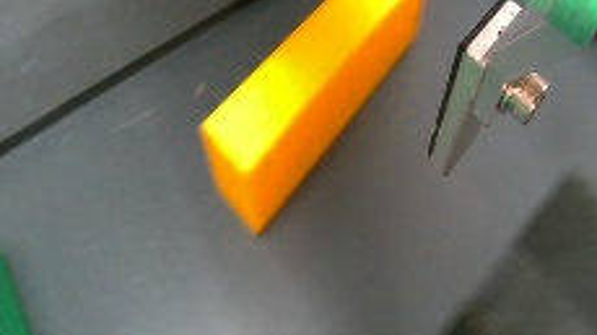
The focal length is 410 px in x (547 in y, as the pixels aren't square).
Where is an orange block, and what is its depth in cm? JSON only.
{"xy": [260, 141], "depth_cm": 18.2}
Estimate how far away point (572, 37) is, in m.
0.090
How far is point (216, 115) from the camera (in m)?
0.188
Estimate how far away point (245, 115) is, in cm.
18.8
